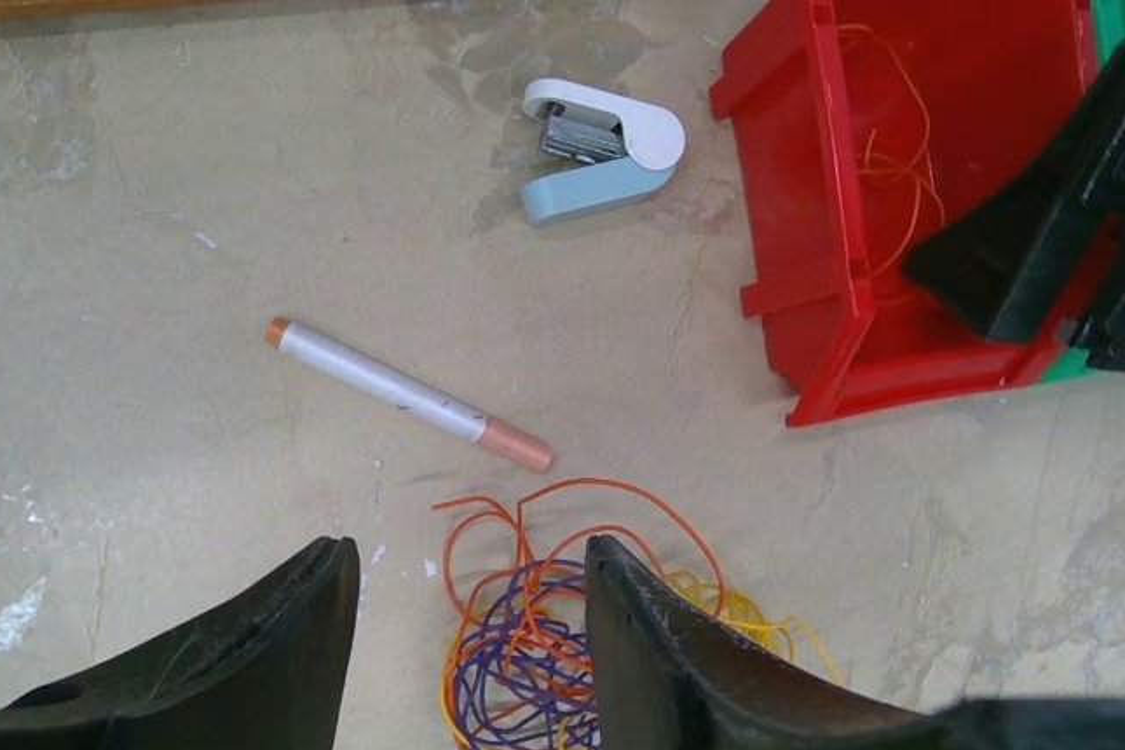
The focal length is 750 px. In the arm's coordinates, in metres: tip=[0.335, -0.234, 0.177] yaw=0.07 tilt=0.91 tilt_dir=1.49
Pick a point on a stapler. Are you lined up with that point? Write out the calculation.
Stapler: at (607, 131)
Spot straight below the gripper: (408, 510)
Error right in the image: about 0.075 m
Error up in the image: about 0.152 m
Image right, in the arm's axes = (cos(yaw), sin(yaw)) = (cos(0.07), sin(0.07)) = (0.998, 0.070)
Image up, in the arm's axes = (-sin(yaw), cos(yaw)) = (-0.070, 0.998)
Move = error right * image right + error up * image up = 0.075 * (0.998, 0.070) + 0.152 * (-0.070, 0.998) = (0.064, 0.157) m
Goal = tip + move = (0.335, -0.234) + (0.064, 0.157) = (0.399, -0.077) m
Distance to move = sqrt(0.064^2 + 0.157^2) = 0.170 m
Lined up (within 0.02 m)? 0.170 >= 0.02, so no
